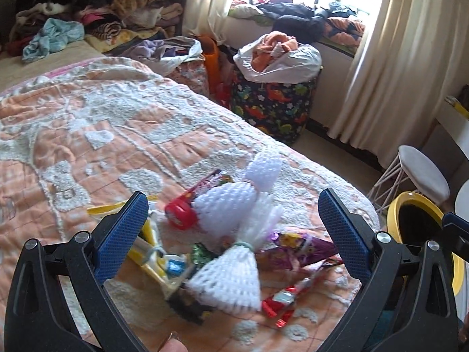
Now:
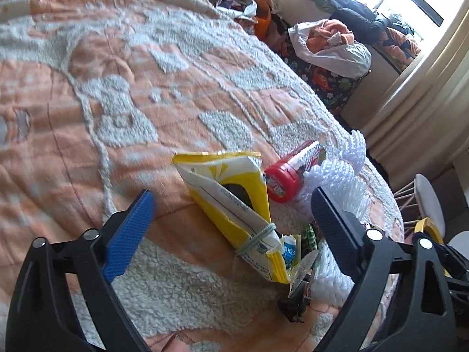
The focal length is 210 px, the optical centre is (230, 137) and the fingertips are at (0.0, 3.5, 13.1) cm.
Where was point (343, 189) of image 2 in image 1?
[234, 208]
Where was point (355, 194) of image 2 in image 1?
[258, 208]
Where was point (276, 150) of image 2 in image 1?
[186, 188]
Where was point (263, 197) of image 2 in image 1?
[149, 229]
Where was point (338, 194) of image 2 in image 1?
[227, 214]
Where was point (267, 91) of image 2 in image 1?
[180, 137]
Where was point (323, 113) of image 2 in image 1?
[244, 137]
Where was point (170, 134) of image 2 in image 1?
[98, 196]
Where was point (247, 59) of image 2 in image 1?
[164, 114]
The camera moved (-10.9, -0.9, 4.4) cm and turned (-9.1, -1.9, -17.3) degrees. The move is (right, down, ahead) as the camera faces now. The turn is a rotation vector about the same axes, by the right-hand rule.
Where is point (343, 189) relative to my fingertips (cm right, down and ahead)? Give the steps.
Same point in image 1: (234, 208)
Lens distortion: too large to triangulate
Depth by eye ≈ 16.8 cm
Right of the camera ≈ 10.4 cm
Down from the camera ≈ 4.8 cm
Offset = (right, down, depth) - fingertips = (10.4, 4.8, 16.8) - (0.0, 3.5, 13.1) = (10.4, 1.3, 3.7) cm
Between the fingers? no
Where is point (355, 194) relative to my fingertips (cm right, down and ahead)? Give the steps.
Same point in image 1: (258, 208)
Lens distortion: too large to triangulate
Depth by eye ≈ 18.1 cm
Right of the camera ≈ 12.7 cm
Down from the camera ≈ 5.8 cm
Offset = (right, down, depth) - fingertips = (12.7, 5.8, 18.1) - (0.0, 3.5, 13.1) = (12.7, 2.3, 5.0) cm
Between the fingers? no
